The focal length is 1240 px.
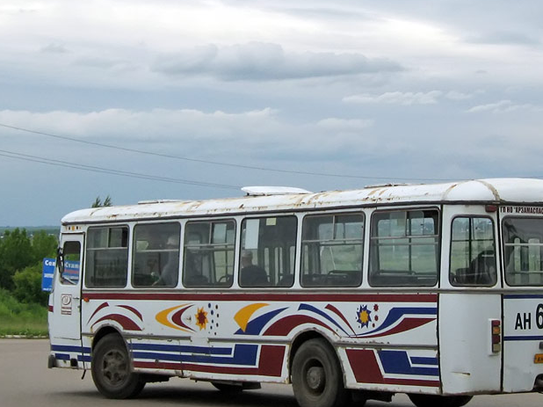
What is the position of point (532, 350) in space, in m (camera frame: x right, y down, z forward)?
(2.93, 1.65, 13.83)

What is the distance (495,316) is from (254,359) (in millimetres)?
3813

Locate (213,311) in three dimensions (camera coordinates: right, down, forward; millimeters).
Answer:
(-790, 1463, 16859)

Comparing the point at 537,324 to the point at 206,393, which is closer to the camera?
the point at 537,324

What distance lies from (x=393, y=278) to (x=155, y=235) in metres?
4.86

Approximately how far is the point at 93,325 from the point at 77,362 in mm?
724

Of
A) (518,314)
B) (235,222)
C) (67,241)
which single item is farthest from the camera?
(67,241)

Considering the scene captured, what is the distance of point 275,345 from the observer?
51.9 ft

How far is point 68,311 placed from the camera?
19429 mm

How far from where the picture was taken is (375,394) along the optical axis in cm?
1509

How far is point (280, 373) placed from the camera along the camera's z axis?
15.8m

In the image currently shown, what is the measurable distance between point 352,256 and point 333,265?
0.37m

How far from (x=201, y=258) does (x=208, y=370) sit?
1.55m

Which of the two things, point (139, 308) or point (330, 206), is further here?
point (139, 308)

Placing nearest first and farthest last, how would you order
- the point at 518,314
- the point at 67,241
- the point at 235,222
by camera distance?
1. the point at 518,314
2. the point at 235,222
3. the point at 67,241

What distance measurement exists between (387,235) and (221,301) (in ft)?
10.5

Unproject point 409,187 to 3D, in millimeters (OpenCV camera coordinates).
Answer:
(1619, -184, 14468)

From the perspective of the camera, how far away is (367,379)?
14520 millimetres

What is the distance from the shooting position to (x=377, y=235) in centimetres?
1458

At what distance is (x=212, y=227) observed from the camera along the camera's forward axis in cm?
1708

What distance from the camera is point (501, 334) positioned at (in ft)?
44.5

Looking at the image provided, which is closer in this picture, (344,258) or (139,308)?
(344,258)

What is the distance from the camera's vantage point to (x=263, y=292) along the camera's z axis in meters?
16.1
